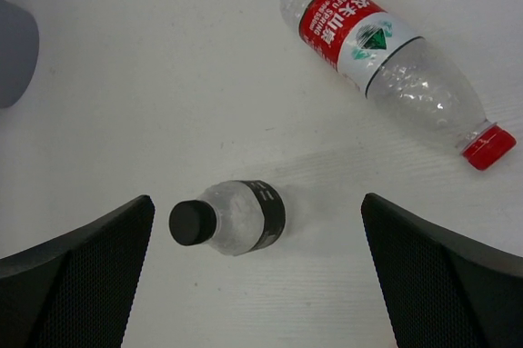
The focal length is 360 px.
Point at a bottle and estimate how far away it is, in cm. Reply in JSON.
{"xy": [369, 45], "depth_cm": 27.5}
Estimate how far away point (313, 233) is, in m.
0.35
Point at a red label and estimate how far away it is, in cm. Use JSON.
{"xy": [341, 6], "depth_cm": 29.1}
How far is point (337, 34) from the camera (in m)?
0.29
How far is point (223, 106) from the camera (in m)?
0.41
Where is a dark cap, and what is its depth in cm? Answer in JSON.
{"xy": [192, 220], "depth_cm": 24.7}
